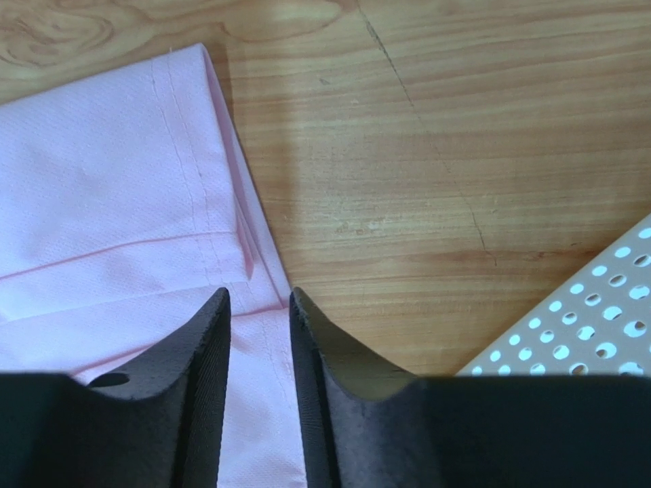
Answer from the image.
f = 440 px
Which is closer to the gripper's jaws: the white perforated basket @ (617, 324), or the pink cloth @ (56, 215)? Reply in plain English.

Measured against the white perforated basket @ (617, 324) and the pink cloth @ (56, 215), the gripper tips sit closer to the pink cloth.

